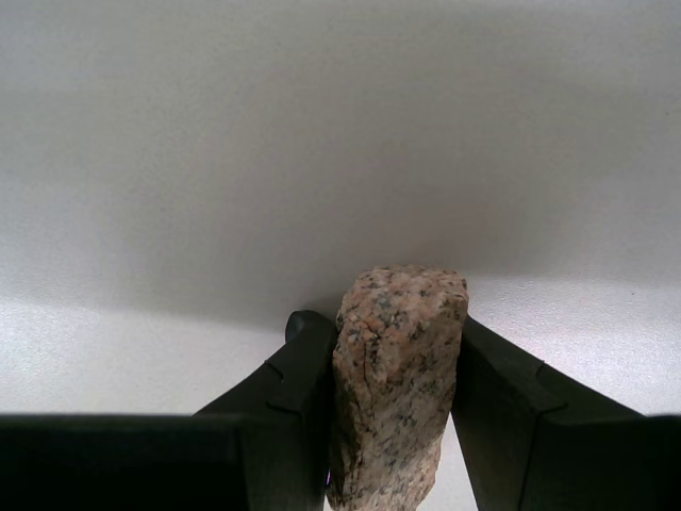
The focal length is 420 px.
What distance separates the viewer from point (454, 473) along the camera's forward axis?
0.130m

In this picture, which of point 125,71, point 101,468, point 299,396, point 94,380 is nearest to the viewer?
point 101,468

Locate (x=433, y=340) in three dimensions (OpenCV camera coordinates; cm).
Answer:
(1.6, 1.5, 8.1)

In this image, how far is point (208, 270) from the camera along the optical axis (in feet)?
0.357

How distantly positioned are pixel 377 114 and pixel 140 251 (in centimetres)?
6.8

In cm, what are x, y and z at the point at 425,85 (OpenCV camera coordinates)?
(1.7, -4.0, 9.5)

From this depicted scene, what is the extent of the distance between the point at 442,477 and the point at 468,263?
7.1 centimetres

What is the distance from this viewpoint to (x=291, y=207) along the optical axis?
0.339 feet

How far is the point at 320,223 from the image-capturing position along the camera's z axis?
10.5 centimetres

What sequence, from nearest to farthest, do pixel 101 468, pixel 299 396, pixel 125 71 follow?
pixel 101 468
pixel 299 396
pixel 125 71

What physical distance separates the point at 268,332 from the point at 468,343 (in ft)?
0.181

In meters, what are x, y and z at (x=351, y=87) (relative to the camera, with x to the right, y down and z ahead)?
(0.001, -0.039, 0.095)

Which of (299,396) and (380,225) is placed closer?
(299,396)

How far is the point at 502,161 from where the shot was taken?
10.0cm

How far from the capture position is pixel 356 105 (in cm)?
9.6

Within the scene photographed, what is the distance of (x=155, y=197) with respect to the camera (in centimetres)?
10.3

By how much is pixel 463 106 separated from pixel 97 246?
0.097m

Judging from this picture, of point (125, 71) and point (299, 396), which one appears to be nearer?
point (299, 396)

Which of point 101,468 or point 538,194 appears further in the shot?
point 538,194

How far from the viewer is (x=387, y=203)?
10.3 cm

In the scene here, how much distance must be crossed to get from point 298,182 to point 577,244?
0.072m

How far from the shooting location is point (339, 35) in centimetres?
9.2

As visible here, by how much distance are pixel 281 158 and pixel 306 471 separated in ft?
0.222
